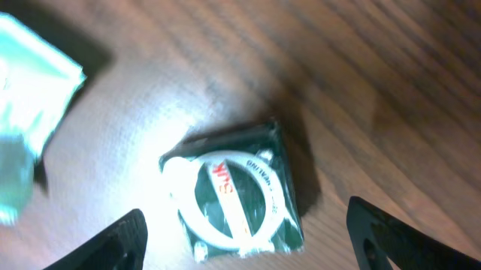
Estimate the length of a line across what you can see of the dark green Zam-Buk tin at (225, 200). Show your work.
Actual size ≈ 5.9 cm
Edges: (179, 212), (292, 184)
Size in pixels = √((292 − 179)² + (212 − 184)²) = 116 px
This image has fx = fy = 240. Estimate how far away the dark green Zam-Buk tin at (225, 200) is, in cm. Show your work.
Depth = focal length × actual size ÷ size in pixels = 240 × 5.9 ÷ 116 = 12.2 cm
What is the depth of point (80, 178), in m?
0.164
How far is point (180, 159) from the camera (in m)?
0.119
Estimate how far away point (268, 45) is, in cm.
12.2
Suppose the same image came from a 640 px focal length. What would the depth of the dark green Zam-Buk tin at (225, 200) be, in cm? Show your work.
Depth = focal length × actual size ÷ size in pixels = 640 × 5.9 ÷ 116 = 32.6 cm
